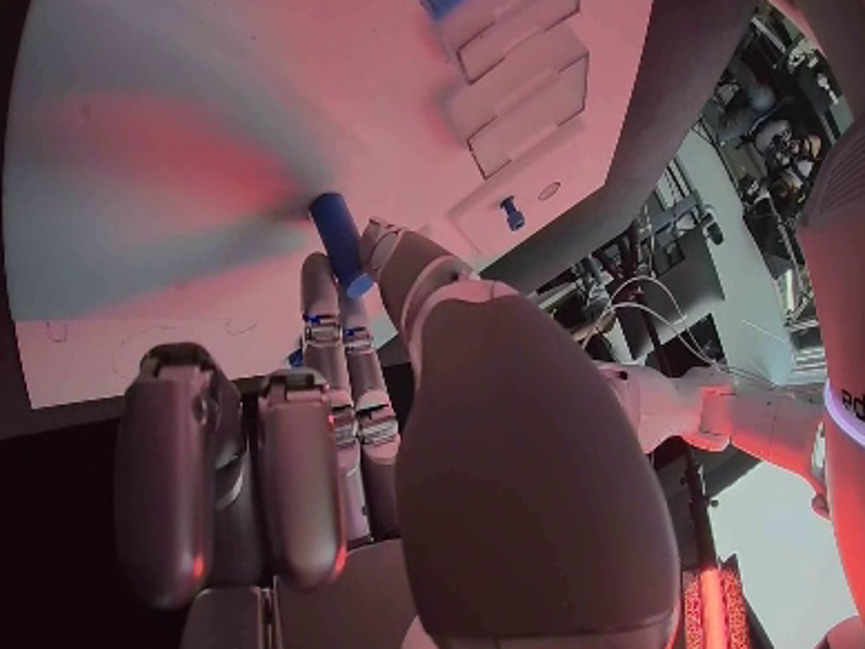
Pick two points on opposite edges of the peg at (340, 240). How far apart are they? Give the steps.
Physical size ≈ 4.7 cm
Opposite edges: (323, 193), (361, 295)
Size in the image = √((361 − 323)² + (295 − 193)²) = 109 px
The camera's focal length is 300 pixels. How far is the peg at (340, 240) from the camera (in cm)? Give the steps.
Distance from the camera = focal length × physical size ÷ size in the image = 300 × 4.7 ÷ 109 = 12.9 cm
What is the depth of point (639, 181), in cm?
35.0
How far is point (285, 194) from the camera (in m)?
0.122
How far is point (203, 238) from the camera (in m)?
0.112
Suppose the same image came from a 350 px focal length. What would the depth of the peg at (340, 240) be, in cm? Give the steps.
Distance from the camera = focal length × physical size ÷ size in the image = 350 × 4.7 ÷ 109 = 15.1 cm
